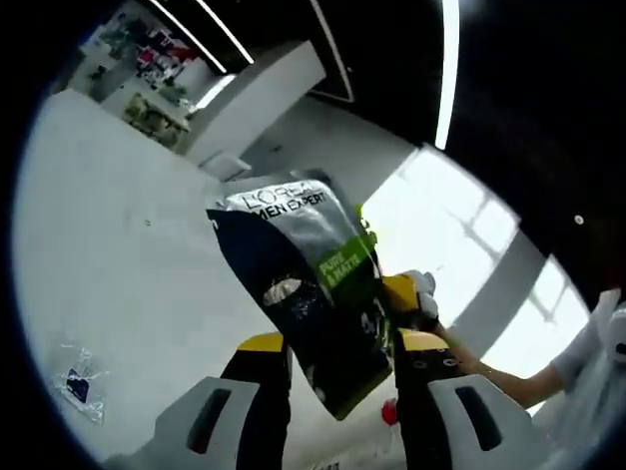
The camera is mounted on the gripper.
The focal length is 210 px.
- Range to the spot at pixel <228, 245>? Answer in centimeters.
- Approx. 9 cm
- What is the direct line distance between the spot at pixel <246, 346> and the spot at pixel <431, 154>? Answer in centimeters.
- Approx. 292 cm
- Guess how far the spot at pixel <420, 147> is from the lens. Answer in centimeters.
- Approx. 235 cm
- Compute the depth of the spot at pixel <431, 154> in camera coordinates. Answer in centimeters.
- Approx. 229 cm
